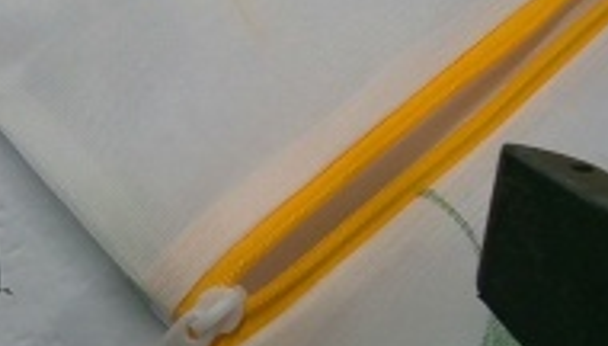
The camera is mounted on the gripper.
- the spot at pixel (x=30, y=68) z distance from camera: 5.9 inches
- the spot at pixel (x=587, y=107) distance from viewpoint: 6.6 inches
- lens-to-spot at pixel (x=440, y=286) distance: 5.6 inches
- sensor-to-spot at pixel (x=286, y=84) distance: 6.2 inches
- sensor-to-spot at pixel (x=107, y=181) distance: 5.6 inches
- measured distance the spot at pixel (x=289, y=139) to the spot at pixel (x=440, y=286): 1.7 inches
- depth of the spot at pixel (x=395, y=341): 5.4 inches
